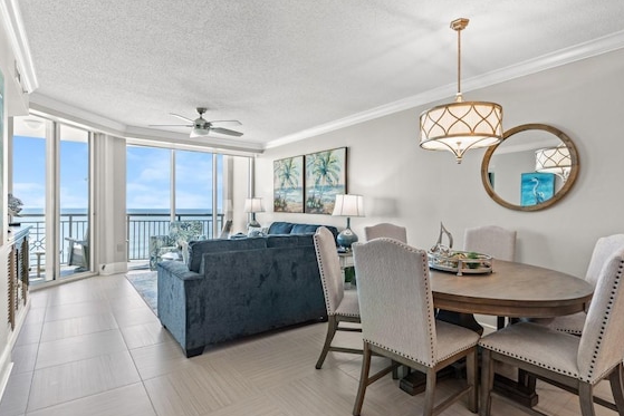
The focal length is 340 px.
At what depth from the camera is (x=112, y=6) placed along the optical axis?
218cm

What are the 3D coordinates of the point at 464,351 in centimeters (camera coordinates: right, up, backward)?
(86, -81, -191)

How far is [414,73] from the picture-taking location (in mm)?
3254

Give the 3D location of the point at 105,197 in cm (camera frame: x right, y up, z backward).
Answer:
(-341, 17, -557)

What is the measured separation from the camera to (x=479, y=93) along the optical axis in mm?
3433

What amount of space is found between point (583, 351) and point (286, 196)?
5.19 m

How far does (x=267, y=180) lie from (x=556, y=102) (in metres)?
5.15

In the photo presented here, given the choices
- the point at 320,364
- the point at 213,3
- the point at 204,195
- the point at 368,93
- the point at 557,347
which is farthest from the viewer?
the point at 204,195

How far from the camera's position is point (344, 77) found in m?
3.37

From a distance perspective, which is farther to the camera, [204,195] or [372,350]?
[204,195]

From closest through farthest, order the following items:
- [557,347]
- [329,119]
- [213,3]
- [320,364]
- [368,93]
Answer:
[557,347], [213,3], [320,364], [368,93], [329,119]

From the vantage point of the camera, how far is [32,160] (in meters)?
4.57

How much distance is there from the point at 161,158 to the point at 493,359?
6.38 meters

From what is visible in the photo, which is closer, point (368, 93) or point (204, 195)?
point (368, 93)

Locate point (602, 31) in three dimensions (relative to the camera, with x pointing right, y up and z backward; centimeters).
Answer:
(219, 133, -247)

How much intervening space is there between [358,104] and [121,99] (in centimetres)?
301

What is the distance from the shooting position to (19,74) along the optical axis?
9.84 ft

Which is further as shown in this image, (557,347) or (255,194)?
(255,194)

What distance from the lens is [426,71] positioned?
3226 mm

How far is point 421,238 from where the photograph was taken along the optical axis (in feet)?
13.0

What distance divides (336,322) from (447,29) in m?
2.33

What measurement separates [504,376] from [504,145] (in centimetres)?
207

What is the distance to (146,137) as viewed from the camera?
228 inches
